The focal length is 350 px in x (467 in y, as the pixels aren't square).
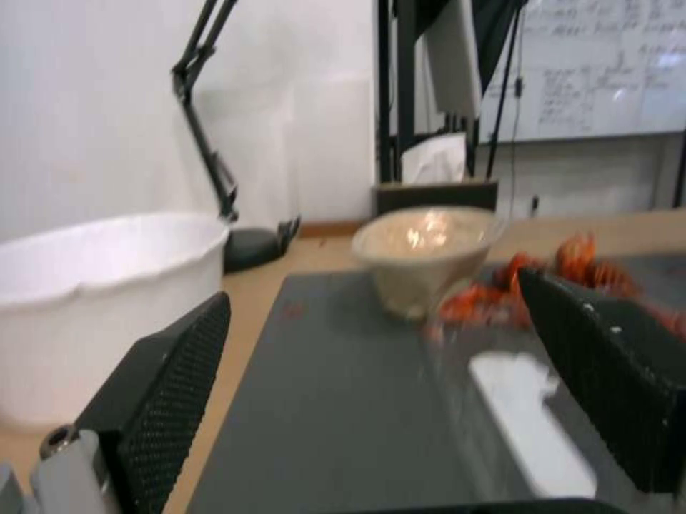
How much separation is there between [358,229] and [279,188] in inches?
7.26

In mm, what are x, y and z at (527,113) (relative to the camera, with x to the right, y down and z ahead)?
(1310, -789, 2451)

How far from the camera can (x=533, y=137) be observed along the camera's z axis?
2495 mm

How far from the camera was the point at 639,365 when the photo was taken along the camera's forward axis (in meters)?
0.07

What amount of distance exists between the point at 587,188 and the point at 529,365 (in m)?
3.16

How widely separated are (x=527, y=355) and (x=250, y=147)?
1.979 ft

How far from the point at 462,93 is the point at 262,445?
127.7cm

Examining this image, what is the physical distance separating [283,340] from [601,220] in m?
0.69

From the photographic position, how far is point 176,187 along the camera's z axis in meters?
0.74

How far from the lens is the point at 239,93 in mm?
703

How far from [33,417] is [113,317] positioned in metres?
0.10

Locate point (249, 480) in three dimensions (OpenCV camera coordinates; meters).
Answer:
(-0.062, 0.109, 0.229)

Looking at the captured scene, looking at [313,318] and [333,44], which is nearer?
[313,318]

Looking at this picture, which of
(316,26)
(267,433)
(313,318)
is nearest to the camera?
(267,433)

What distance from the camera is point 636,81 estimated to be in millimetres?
2440

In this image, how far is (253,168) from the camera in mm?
738

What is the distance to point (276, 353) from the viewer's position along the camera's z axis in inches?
13.96

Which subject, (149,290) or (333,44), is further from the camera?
(333,44)

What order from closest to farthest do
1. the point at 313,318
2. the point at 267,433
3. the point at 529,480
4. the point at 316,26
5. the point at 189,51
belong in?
the point at 529,480 < the point at 267,433 < the point at 313,318 < the point at 189,51 < the point at 316,26

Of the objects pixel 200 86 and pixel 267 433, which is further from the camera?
pixel 200 86

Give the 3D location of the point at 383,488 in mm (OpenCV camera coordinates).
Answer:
(25, 107, 217)

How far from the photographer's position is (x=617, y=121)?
8.208 feet

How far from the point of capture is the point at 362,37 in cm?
67.9
